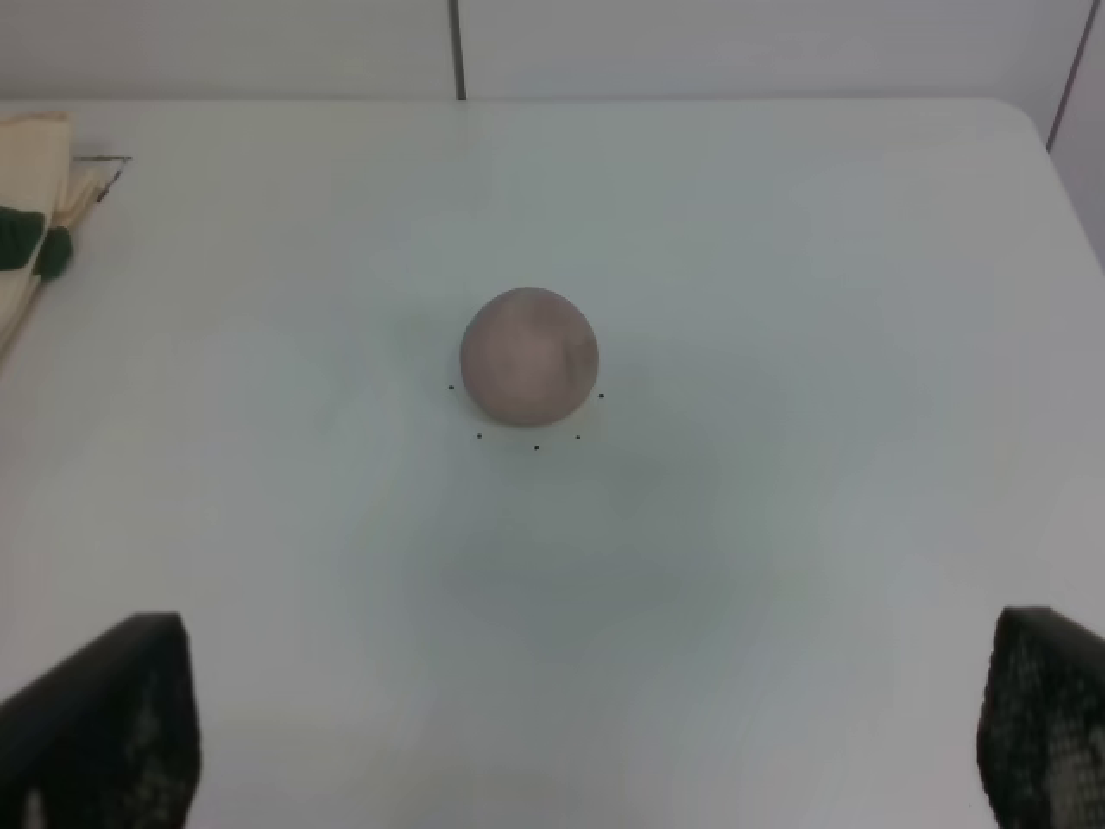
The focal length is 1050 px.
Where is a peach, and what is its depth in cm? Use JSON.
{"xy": [532, 358], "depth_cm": 47.5}
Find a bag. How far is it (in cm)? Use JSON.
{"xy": [26, 190], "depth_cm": 62.1}
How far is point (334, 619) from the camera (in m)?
0.430
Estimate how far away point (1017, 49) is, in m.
0.701
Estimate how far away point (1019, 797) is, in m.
0.110
